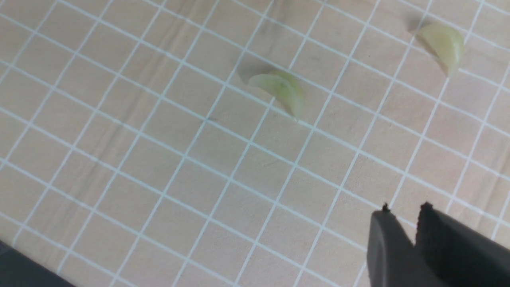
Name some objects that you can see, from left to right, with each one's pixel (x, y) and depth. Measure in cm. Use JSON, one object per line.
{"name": "green vegetable piece", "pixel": [285, 88], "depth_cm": 33.2}
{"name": "green vegetable piece", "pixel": [447, 43], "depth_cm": 35.6}

